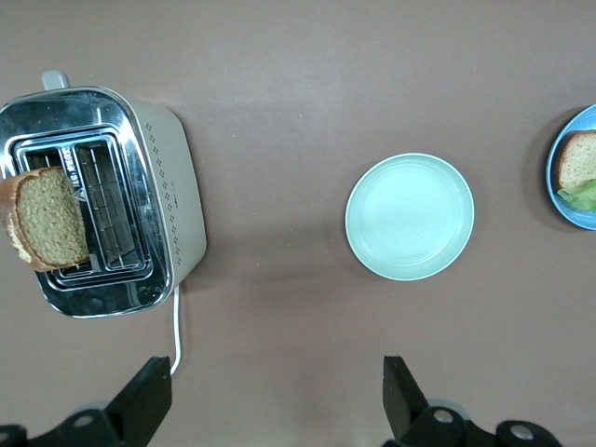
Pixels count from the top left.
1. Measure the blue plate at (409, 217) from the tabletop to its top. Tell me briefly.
Its top is 1.7 centimetres up.
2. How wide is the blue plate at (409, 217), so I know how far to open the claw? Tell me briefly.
About 19.9 centimetres, judging by the image.
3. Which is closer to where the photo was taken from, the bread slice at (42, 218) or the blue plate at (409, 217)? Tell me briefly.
I'd say the bread slice.
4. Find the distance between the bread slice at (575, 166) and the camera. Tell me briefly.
Its depth is about 54.1 centimetres.
